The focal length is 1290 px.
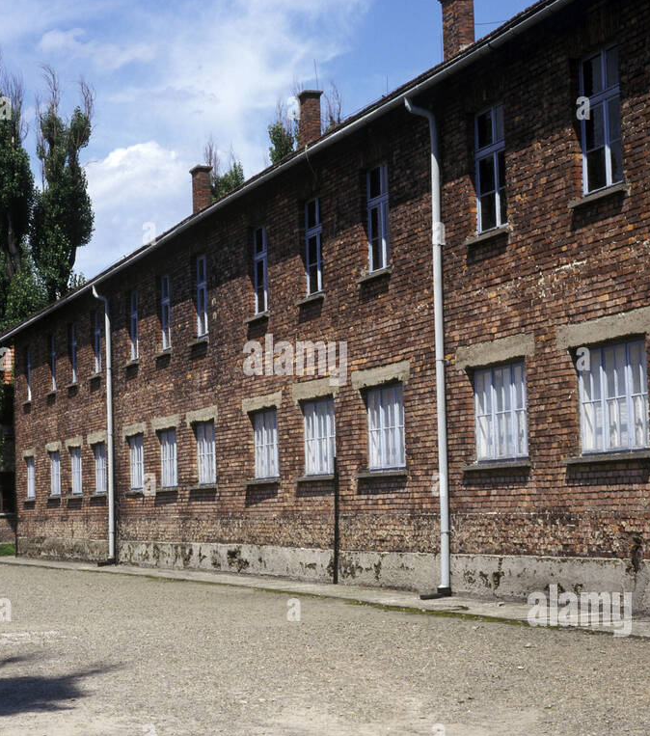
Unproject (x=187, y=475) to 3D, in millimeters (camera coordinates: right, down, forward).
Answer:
(-3024, 2354, 28146)

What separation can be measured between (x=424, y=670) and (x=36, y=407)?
31.4 metres

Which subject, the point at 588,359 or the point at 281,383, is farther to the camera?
the point at 281,383

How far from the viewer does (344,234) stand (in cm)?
2157

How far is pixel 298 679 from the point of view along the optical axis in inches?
422

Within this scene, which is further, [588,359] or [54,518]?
[54,518]

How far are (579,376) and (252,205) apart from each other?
432 inches

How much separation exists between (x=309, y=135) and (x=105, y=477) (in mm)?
12808

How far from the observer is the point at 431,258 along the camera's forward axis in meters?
18.8

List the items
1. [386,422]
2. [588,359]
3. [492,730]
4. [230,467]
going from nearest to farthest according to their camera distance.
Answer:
[492,730] < [588,359] < [386,422] < [230,467]

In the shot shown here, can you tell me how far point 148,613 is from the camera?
17.4 meters

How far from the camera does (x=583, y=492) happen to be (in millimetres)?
15510

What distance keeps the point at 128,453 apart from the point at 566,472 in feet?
59.8

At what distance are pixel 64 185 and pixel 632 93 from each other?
99.5 ft

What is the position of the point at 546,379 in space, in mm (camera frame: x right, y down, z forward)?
(2802, 148, 16355)

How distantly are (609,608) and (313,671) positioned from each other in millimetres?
4960

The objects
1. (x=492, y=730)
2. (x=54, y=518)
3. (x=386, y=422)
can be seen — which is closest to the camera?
(x=492, y=730)

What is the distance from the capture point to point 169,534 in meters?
29.1

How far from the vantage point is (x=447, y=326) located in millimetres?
18431

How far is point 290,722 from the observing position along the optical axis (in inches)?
348

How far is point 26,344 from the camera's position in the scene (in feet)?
138

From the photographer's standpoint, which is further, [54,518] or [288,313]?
[54,518]

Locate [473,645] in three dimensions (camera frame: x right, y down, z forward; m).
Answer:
(1.45, 2.73, 12.59)
